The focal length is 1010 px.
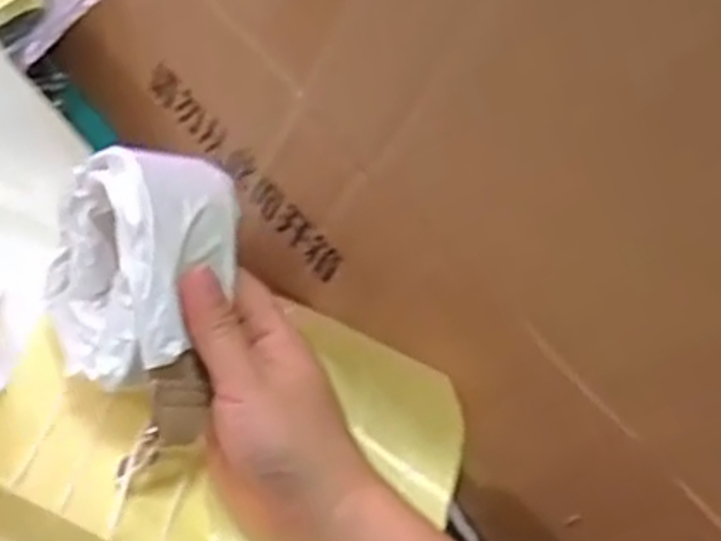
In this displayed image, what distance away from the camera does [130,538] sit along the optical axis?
1.376 ft

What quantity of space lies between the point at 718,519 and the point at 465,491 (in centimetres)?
11.1

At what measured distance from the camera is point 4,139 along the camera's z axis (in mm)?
512

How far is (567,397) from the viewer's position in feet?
1.393

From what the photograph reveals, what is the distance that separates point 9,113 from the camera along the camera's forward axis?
0.516 m

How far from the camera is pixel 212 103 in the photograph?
514 millimetres

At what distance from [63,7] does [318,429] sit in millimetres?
285

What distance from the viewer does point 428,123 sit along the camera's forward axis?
43.6 cm

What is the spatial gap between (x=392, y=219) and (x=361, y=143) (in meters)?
0.036

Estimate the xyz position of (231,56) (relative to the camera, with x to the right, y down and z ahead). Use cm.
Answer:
(-6.5, -10.0, 49.9)

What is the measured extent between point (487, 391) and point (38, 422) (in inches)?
7.68

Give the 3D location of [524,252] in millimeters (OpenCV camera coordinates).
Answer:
(58, -5, 425)

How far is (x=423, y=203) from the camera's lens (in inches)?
17.50

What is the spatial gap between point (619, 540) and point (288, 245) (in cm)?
19.5

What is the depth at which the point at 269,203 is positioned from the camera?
0.504 m

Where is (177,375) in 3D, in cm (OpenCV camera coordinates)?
(-7.6, 4.3, 41.5)

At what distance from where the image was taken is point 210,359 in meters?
0.413

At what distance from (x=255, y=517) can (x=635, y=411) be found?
15.0 cm
